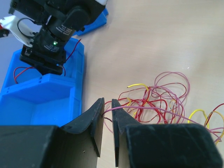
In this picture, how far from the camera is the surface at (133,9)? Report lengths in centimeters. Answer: 46.0 cm
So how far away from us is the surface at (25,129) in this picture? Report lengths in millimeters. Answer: 34 mm
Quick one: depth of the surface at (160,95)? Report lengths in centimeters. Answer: 31.6 cm
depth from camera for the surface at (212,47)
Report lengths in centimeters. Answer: 30.6 cm
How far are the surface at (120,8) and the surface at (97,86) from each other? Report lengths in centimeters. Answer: 30.5 cm
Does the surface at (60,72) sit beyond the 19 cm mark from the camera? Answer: yes
